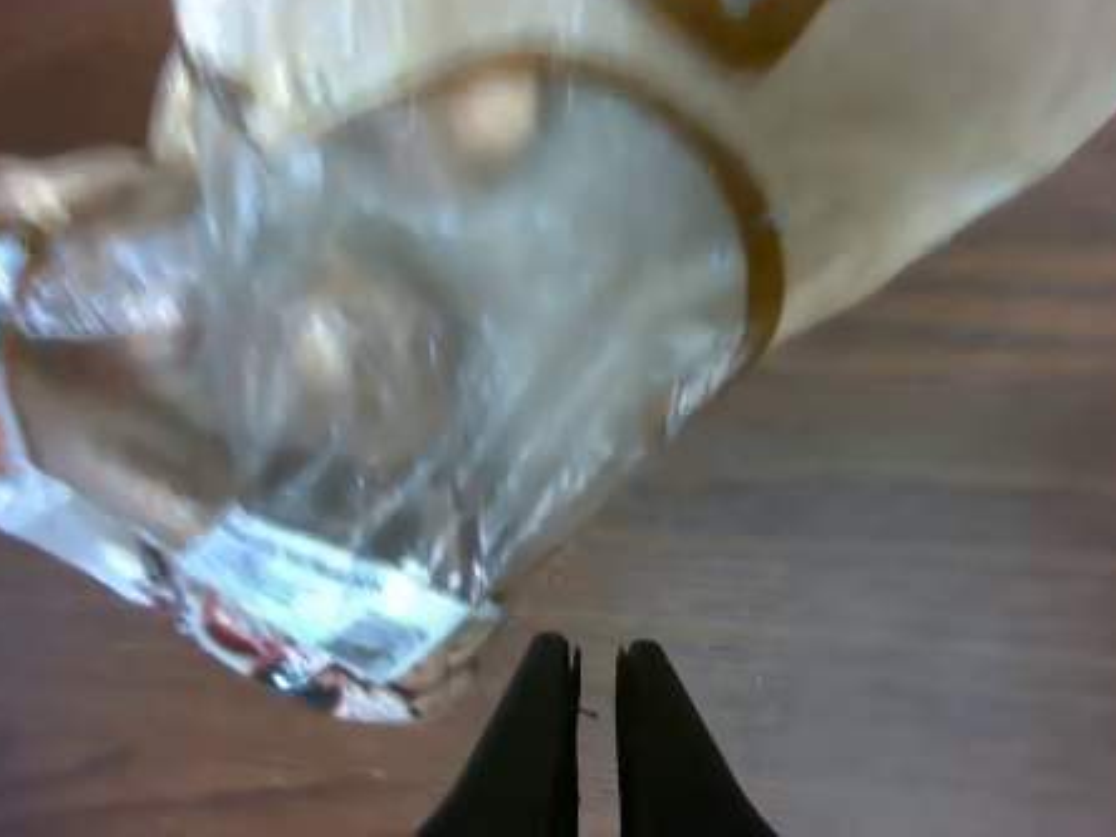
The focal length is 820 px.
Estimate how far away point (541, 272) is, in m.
0.143
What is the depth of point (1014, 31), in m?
0.126
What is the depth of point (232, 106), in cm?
14.3
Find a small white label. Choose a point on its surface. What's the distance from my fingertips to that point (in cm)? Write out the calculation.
Where the fingertips would meet: at (619, 680), depth ≈ 9.5 cm
Small white label: at (353, 609), depth ≈ 15.7 cm
Forward = object depth - fingertip depth = 15.7 - 9.5 = 6.2 cm
Right of the fingertips ≈ -5.1 cm
Down from the fingertips ≈ 0.9 cm
Total distance = √(forward² + right² + down²) = √(6.2² + (-5.1)² + 0.9²) = 8.1 cm
